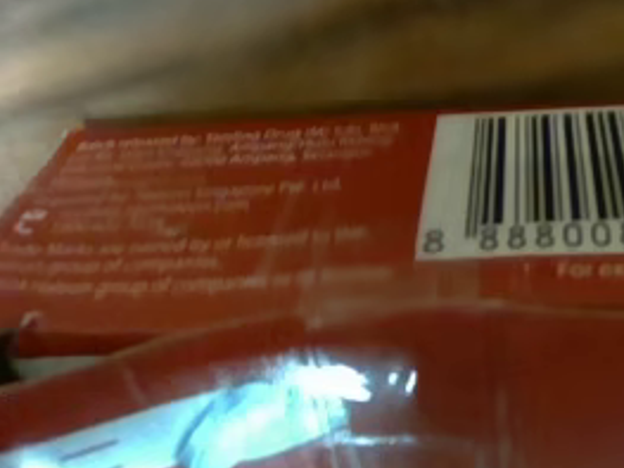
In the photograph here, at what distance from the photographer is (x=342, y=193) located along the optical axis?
62 millimetres

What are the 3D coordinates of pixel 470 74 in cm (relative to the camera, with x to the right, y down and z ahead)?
(1.4, -1.4, 6.9)

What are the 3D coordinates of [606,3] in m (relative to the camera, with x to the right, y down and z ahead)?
(0.025, -0.020, 0.062)

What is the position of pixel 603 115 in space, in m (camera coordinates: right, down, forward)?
(0.025, -0.010, 0.064)

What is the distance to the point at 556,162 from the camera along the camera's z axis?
0.059 m

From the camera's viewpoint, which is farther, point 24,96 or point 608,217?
point 24,96

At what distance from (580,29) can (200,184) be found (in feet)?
0.115

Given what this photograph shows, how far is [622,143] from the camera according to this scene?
0.196 feet

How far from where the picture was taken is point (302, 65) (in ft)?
0.235

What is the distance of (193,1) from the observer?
0.231ft

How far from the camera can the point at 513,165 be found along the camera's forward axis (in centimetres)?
6.0

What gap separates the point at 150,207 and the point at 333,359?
0.022 metres

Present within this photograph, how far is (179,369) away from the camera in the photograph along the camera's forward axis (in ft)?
0.179

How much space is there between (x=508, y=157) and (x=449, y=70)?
1.2cm

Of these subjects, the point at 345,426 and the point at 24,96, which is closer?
the point at 345,426

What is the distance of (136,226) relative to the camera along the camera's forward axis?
0.210 ft

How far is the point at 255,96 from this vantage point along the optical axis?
7.5 centimetres

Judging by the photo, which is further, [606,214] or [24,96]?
[24,96]
